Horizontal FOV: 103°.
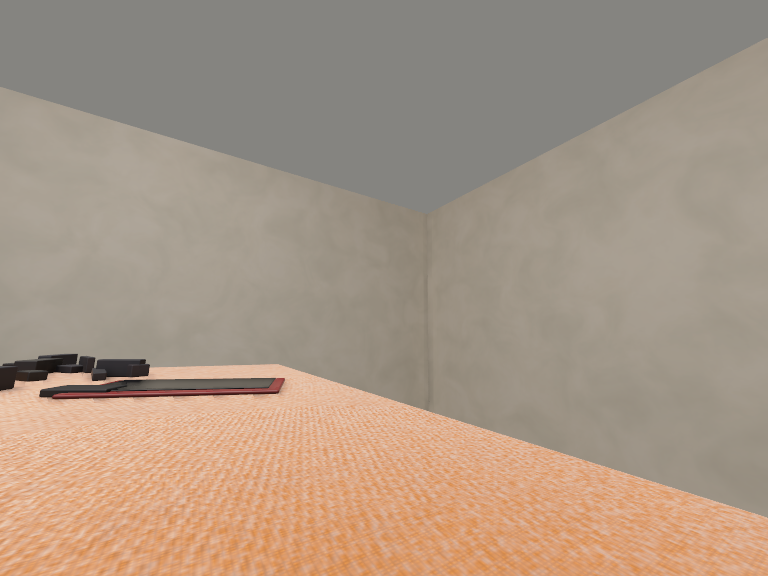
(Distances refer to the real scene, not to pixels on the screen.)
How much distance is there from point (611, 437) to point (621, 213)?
1454 millimetres

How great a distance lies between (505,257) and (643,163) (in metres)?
1.109

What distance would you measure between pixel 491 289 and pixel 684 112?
1670 millimetres

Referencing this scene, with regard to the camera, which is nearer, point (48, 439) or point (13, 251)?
point (48, 439)

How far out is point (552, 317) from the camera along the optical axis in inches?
91.74

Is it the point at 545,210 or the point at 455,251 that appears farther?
the point at 455,251

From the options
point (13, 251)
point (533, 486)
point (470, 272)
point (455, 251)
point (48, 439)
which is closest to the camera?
point (533, 486)

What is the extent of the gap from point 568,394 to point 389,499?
2450 millimetres

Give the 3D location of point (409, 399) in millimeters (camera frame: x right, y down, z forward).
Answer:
(275, 1203, 3277)

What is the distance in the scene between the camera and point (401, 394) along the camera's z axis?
3.231 meters

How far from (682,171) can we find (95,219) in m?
3.759

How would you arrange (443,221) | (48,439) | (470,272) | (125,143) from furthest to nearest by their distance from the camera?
(443,221) → (470,272) → (125,143) → (48,439)

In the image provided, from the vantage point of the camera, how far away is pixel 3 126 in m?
1.924

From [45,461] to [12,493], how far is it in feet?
0.212

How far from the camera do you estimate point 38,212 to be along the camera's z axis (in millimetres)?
1956

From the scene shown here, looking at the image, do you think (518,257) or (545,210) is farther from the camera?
(518,257)

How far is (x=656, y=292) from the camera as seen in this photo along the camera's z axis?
1820mm

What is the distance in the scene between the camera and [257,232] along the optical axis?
266.6 centimetres

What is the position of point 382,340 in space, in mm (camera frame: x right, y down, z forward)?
(-16, 552, 3196)

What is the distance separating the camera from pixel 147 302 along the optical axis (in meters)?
2.191

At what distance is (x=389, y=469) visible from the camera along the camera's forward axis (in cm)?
25.5

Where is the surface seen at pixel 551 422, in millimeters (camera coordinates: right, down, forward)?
(1244, 999, 2256)

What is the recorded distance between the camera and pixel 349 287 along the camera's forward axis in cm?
307.3
